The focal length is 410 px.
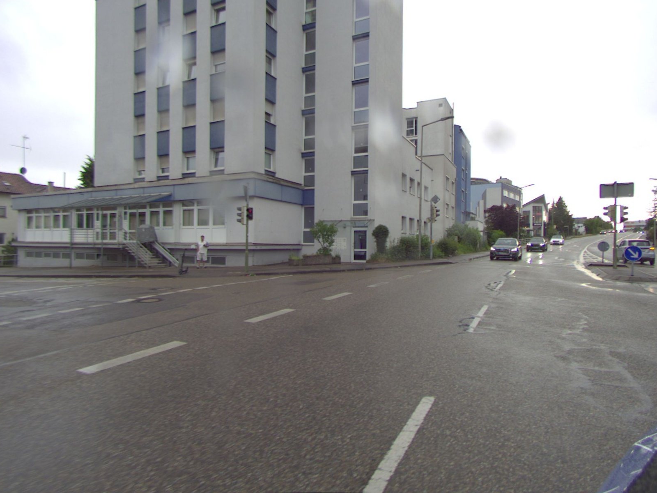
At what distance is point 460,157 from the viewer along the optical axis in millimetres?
51930

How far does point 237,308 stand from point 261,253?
1552 centimetres

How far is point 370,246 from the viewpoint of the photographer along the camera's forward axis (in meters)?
25.0

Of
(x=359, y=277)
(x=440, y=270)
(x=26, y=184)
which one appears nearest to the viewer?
(x=359, y=277)

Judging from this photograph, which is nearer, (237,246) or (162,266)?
(237,246)

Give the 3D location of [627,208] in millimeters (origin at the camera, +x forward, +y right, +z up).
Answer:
(20114, 14524, 1770)

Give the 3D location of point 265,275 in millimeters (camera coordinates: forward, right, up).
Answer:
(16943, -2622, -1175)

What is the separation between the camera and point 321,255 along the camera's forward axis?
21.8 meters

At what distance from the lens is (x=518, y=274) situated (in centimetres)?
1661

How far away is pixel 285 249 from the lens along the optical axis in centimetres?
2580

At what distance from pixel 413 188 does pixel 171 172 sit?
19.9 m

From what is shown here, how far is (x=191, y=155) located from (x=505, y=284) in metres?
19.7

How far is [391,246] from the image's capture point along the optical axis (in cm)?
2404

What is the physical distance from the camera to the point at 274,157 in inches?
966

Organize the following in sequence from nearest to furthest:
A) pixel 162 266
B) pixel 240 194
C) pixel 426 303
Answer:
pixel 426 303 → pixel 240 194 → pixel 162 266

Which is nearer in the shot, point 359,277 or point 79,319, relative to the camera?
point 79,319

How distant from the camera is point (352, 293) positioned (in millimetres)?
10535

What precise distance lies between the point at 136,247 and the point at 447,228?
3025 centimetres

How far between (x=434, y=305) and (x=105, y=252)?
26.9 m

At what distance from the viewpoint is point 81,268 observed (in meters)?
24.5

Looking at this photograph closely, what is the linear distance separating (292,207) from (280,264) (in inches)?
219

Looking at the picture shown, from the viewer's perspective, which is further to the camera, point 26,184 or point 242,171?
point 26,184

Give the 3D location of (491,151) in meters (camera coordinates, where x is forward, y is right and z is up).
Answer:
(54.04, 21.48, 12.03)
